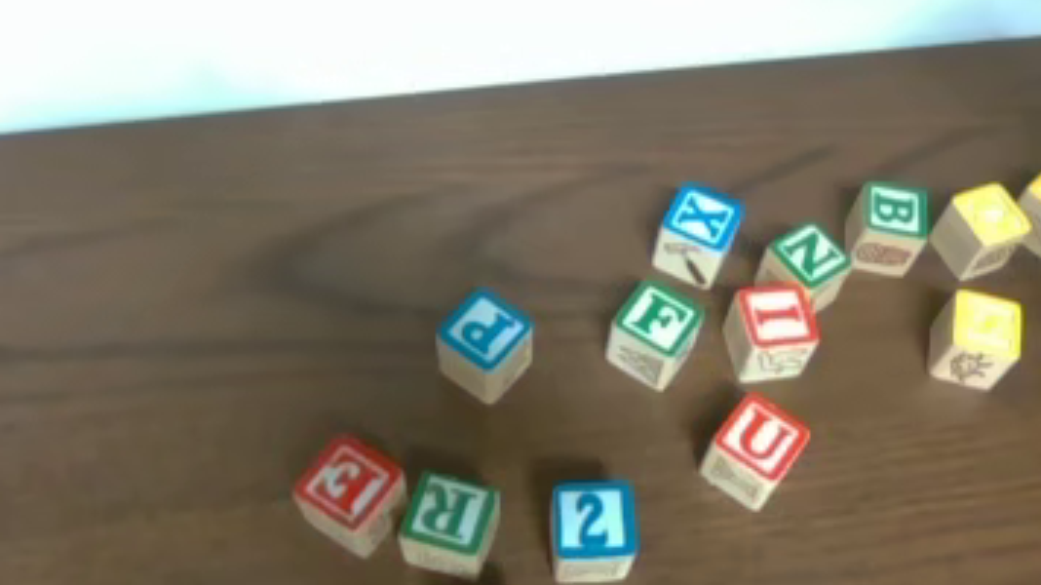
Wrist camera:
Query: Would you say the red-edged block @ (349, 489) is wider than 8 cm?
Result: No
Query: Which horizontal direction should the red-edged block @ (349, 489) be moved so that it is in the centre of the image, not off to one side?
Result: Right
